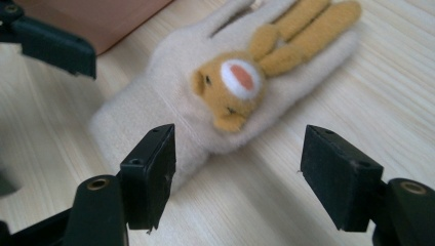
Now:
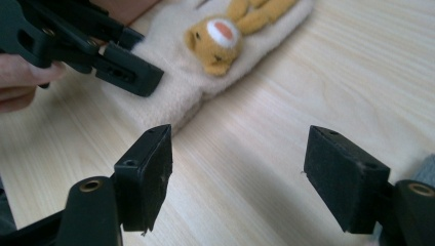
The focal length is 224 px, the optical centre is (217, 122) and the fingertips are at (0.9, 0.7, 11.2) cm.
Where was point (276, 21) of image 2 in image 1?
[311, 60]
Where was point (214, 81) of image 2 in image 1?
[225, 139]
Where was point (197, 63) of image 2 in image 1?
[206, 112]
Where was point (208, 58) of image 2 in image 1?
[219, 110]
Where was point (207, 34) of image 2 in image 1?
[220, 80]
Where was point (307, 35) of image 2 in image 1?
[348, 79]
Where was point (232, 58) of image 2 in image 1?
[250, 111]
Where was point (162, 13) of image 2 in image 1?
[168, 39]
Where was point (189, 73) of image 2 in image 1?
[194, 124]
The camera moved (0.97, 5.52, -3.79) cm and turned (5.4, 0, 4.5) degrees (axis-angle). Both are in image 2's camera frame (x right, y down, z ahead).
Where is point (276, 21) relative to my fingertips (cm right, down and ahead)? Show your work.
Same point in image 1: (311, 60)
Lens distortion: small
Without the rotation = (311, 60) rotated by (-5.4, 0, -4.5) degrees = (305, 75)
Disparity in y = 75 - 21 = 54 px
Pixels from centre = 75 - 122 = -47 px
Depth = (focal length * move down - pixels from centre * move ahead) / disparity = (224 * 5.52 - (-47) * (-3.79)) / 54 = (1236.48 - 178.13) / 54 = 1058.35 / 54 = 19.6 cm
Right of the camera ~ 5.2 cm
Down from the camera ~ -9.0 cm
Offset = (right, down, depth) - fingertips = (5.2, -9.0, 19.6) - (0.9, 0.7, 11.2) = (4.3, -9.7, 8.4) cm
Would the fingertips close on that exact spot? no
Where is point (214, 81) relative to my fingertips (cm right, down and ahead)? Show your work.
Same point in image 1: (225, 139)
Lens distortion: small
Without the rotation = (225, 139) rotated by (-5.4, 0, -4.5) degrees = (227, 160)
Disparity in y = 160 - 81 = 79 px
Pixels from centre = 160 - 122 = 38 px
Depth = (focal length * move down - pixels from centre * move ahead) / disparity = (224 * 5.52 - 38 * (-3.79)) / 79 = (1236.48 - (-144.02)) / 79 = 1380.5 / 79 = 17.5 cm
Right of the camera = (x - centre x) * depth / focal length = (214 - 217) * 17.5 / 224 = -0.2 cm
Down from the camera = (y - centre y) * depth / focal length = (81 - 122) * 17.5 / 224 = -3.2 cm
Offset = (right, down, depth) - fingertips = (-0.2, -3.2, 17.5) - (0.9, 0.7, 11.2) = (-1.1, -3.9, 6.3) cm
Would the fingertips close on that exact spot? no
